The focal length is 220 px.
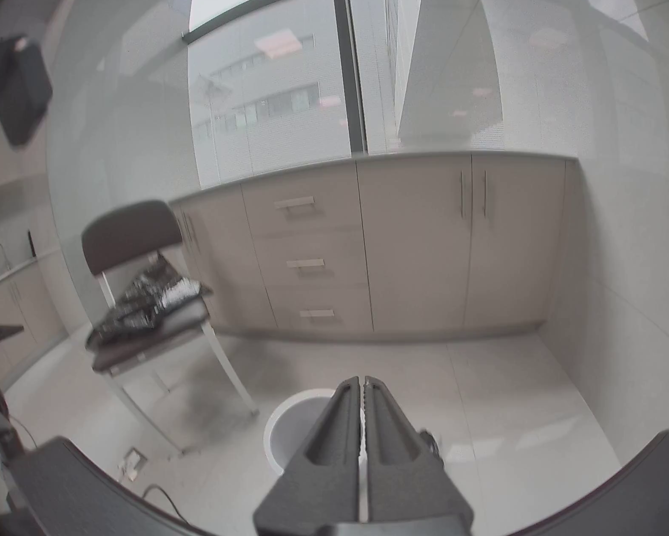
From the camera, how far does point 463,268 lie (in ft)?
2.33

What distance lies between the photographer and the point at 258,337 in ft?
3.81

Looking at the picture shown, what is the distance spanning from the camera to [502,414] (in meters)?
0.52

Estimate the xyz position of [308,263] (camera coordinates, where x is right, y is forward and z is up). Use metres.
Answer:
(-0.099, 0.845, 0.018)

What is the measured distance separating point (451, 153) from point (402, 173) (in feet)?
0.55

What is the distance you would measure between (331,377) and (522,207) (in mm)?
953

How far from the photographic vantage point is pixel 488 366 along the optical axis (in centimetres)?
70.9

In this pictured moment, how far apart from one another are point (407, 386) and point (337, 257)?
54.9 cm

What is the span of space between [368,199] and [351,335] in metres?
0.63

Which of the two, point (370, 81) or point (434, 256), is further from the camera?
point (370, 81)

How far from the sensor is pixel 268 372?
3.008ft

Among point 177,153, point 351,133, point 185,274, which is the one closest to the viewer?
point 185,274

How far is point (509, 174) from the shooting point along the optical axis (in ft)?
1.78

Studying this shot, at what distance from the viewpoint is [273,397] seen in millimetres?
786

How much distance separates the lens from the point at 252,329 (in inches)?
45.97

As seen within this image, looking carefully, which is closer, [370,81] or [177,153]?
[370,81]

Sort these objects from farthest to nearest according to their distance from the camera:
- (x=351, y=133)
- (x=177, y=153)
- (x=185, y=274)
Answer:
(x=177, y=153) → (x=351, y=133) → (x=185, y=274)

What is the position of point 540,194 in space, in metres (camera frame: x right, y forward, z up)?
(0.690, 0.534, 0.248)

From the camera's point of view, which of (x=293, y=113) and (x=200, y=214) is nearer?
(x=200, y=214)

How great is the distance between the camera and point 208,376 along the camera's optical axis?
92.4 centimetres

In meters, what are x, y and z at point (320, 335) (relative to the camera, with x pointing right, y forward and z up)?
(-0.070, 1.071, -0.333)

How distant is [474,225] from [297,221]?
0.62 meters

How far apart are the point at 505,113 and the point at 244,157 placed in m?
1.50
